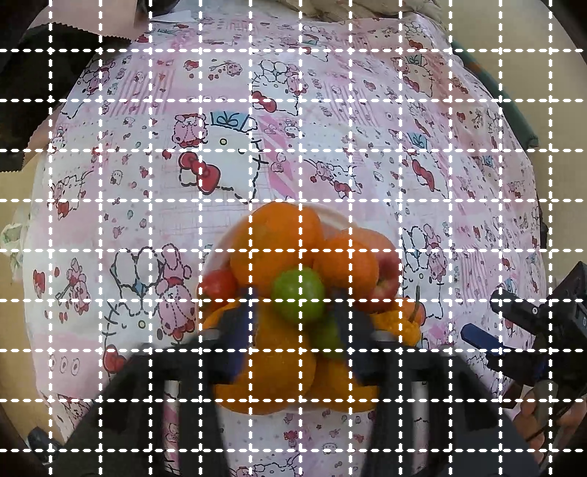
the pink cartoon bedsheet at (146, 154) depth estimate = 197 millimeters.
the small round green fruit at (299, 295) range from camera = 111 millimeters.
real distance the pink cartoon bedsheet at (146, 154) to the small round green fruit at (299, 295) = 220 millimeters.
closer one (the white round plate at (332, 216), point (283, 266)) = Point (283, 266).
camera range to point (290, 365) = 111 millimeters.
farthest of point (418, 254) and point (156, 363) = Point (418, 254).
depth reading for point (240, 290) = 159 millimeters.
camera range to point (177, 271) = 179 millimeters.
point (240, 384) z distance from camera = 100 millimeters.
